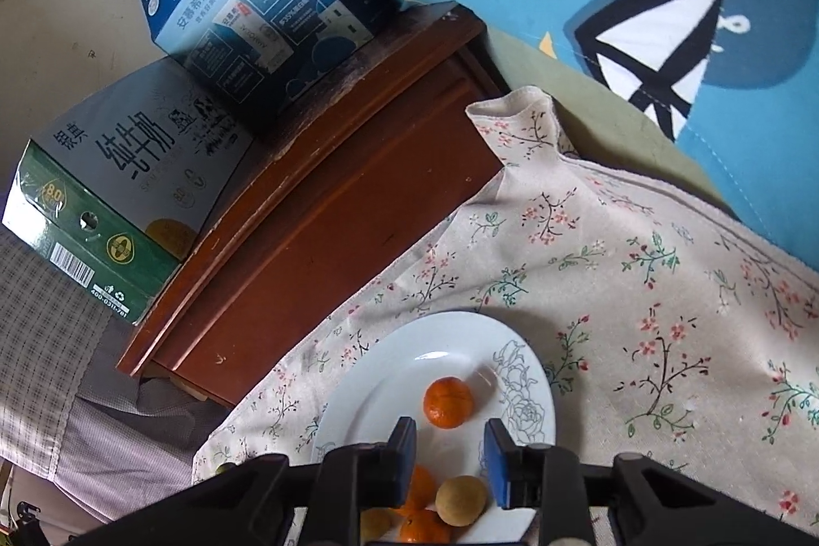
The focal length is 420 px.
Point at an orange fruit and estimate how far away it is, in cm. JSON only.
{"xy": [449, 399], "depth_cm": 25.4}
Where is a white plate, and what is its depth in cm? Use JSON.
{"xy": [474, 348], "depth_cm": 28.5}
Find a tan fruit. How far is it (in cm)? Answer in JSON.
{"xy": [462, 498], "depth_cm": 21.6}
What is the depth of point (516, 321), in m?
0.285
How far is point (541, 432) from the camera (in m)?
0.223
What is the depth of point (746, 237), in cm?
12.5
